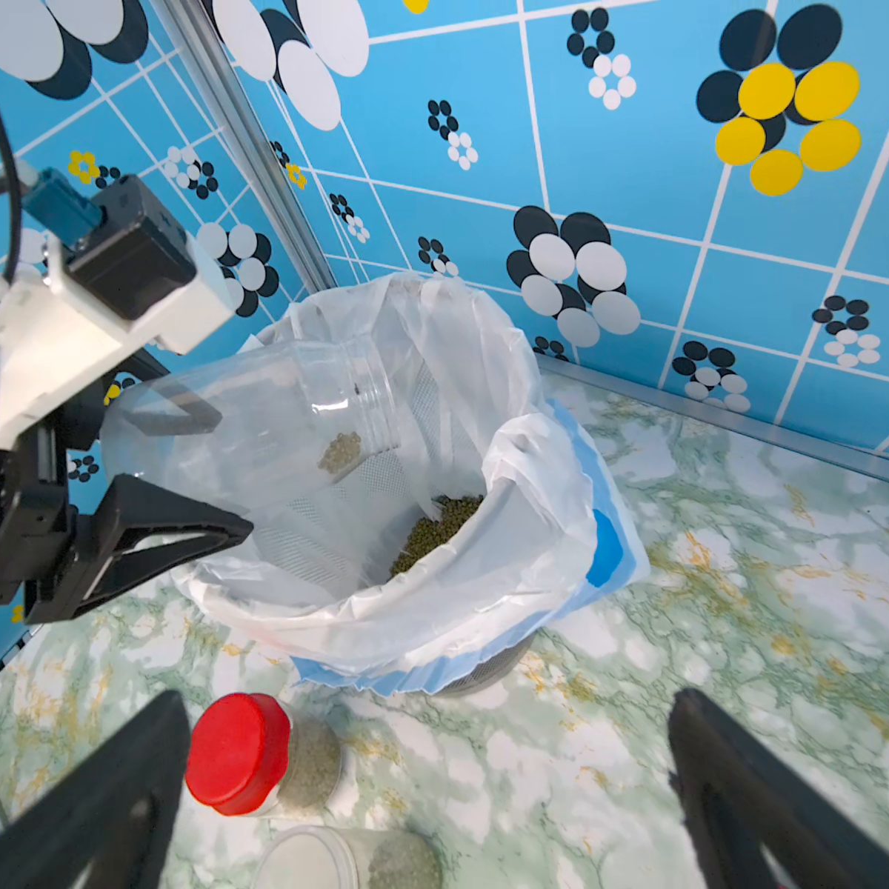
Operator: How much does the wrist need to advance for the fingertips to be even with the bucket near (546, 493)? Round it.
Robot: Approximately 14 centimeters
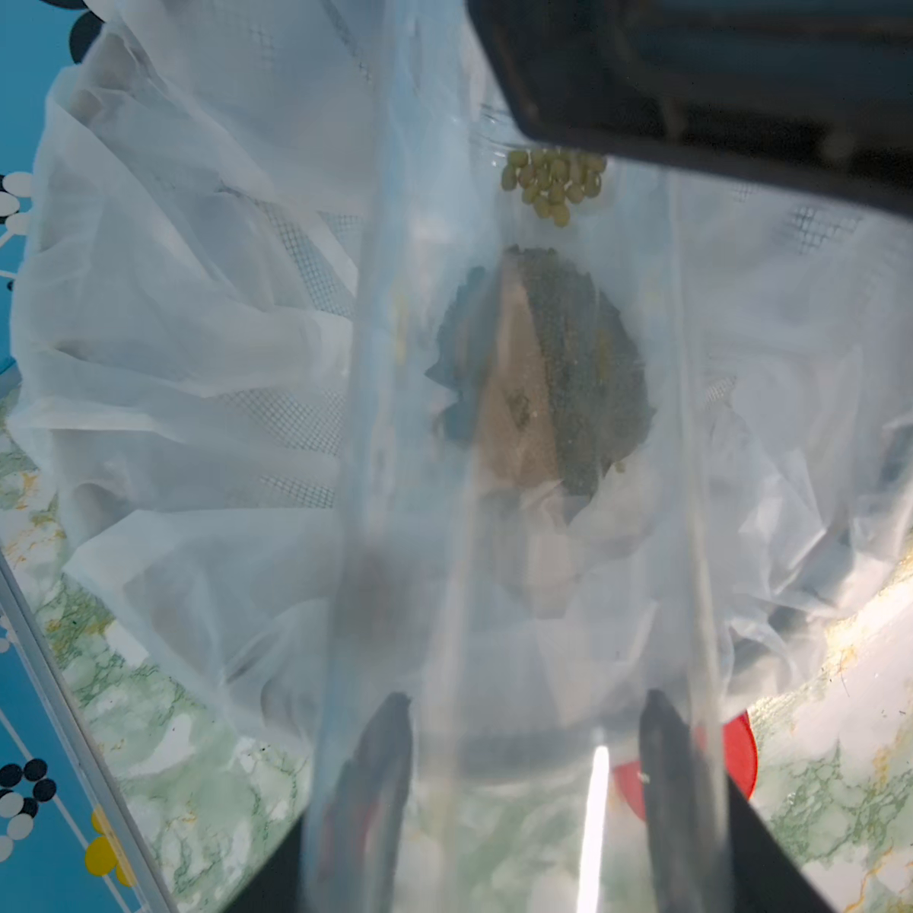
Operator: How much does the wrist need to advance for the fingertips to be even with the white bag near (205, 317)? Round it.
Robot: Approximately 11 centimeters
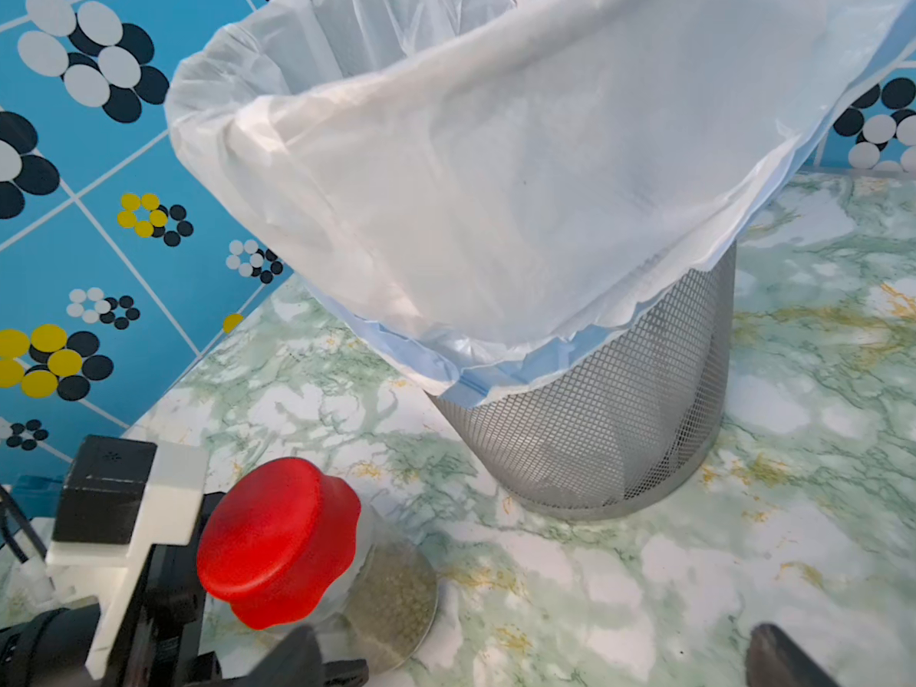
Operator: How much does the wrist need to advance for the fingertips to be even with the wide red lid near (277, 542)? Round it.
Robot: Approximately 11 centimeters
